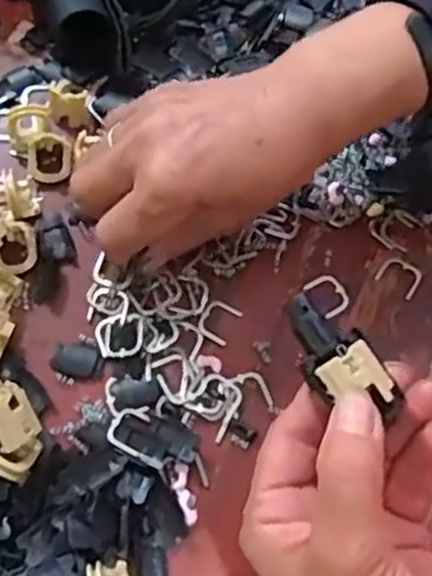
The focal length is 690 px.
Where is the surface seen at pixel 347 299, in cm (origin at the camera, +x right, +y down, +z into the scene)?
(6.1, 0.4, 33.2)

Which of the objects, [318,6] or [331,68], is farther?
[318,6]

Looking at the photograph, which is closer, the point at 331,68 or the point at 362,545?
the point at 362,545

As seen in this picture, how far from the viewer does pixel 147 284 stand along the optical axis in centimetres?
32.7

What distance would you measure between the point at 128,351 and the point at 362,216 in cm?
13.3

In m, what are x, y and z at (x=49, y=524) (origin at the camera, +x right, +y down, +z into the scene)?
(-0.065, 0.090, 0.278)

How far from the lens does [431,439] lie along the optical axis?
261 mm

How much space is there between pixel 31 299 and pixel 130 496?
0.321ft

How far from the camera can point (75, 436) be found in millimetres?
302

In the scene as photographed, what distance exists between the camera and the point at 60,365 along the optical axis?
0.314 metres

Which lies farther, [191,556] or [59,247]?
[59,247]

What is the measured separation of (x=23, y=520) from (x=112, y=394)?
6.1 centimetres

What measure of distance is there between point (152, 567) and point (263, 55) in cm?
24.7

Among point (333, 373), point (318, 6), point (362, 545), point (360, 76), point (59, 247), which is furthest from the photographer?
point (318, 6)

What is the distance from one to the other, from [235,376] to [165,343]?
0.111 feet

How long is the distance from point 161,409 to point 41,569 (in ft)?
0.251

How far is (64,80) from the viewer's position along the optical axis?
0.353 meters

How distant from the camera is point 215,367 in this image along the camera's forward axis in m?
0.316

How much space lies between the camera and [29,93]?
0.359 m

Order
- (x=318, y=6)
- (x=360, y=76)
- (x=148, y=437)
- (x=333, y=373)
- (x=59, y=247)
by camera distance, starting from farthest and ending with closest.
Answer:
(x=318, y=6), (x=59, y=247), (x=148, y=437), (x=360, y=76), (x=333, y=373)

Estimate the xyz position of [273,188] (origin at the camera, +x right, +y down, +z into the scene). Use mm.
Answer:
(24, -41, 286)

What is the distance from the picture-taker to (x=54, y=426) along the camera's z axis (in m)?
0.303

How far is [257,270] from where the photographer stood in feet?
1.099
